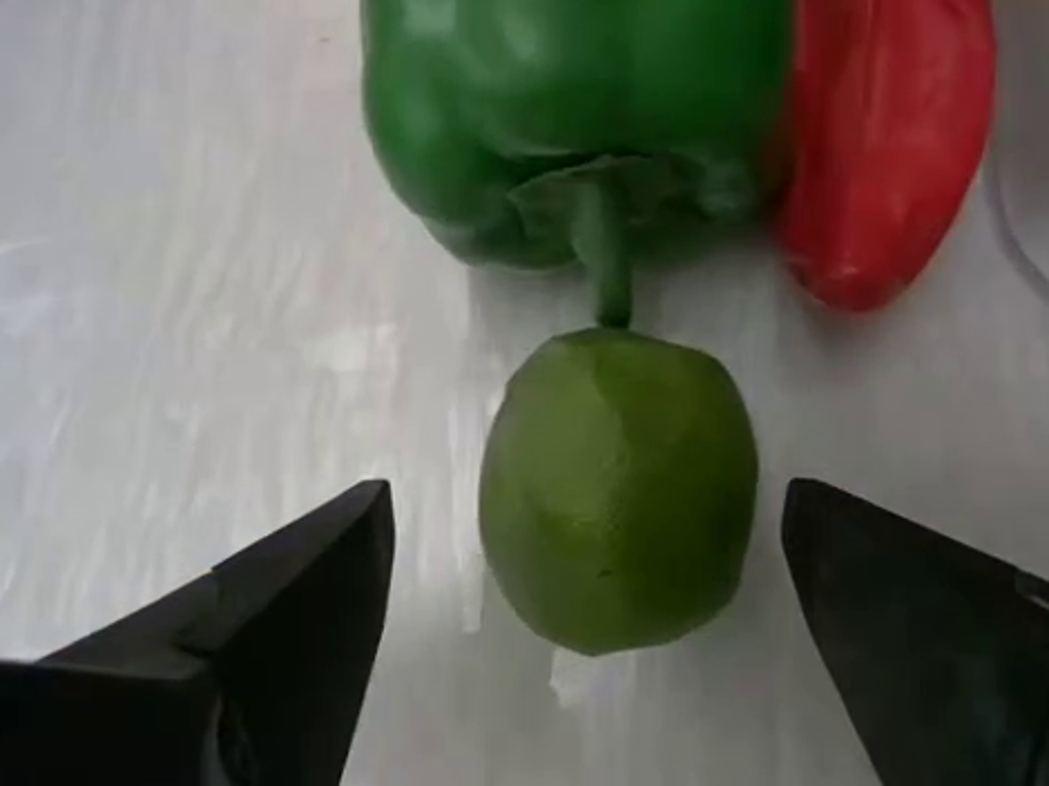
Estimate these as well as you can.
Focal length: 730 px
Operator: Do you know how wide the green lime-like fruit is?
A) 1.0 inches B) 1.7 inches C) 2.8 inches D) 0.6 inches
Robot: B) 1.7 inches
